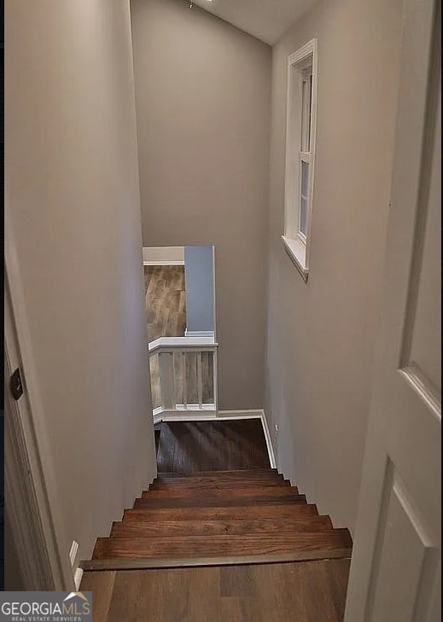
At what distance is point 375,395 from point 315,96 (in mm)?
1926

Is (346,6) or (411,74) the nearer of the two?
(411,74)

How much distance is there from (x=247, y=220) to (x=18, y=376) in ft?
12.1

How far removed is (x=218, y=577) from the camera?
1.83 meters

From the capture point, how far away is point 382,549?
116cm

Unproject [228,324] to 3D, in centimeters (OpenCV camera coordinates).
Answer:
(7, 13, 512)

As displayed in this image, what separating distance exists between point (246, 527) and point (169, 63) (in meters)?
3.56

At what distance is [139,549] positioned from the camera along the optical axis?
6.74 feet

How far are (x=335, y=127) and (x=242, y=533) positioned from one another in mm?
1786

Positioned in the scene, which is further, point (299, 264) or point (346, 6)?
point (299, 264)

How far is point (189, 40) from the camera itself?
4.15 m

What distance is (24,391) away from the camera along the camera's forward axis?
125 centimetres

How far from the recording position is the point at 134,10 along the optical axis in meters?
4.05

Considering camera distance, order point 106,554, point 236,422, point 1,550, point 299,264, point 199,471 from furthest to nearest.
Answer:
point 236,422 → point 199,471 → point 299,264 → point 106,554 → point 1,550

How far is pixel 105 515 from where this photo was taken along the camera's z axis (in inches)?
88.4

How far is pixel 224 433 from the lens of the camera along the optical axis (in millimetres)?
5207

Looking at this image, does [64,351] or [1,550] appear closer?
[1,550]

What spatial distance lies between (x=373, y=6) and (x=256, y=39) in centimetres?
272

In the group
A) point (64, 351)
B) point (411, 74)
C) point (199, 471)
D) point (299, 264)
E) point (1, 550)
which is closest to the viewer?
point (411, 74)

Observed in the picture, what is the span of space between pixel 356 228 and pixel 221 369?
354 cm

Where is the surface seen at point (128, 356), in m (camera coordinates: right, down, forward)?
(-0.51, 0.25, 2.83)

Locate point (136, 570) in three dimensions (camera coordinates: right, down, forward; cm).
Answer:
(-30, 92, 185)

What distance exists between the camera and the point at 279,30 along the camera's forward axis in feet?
11.8
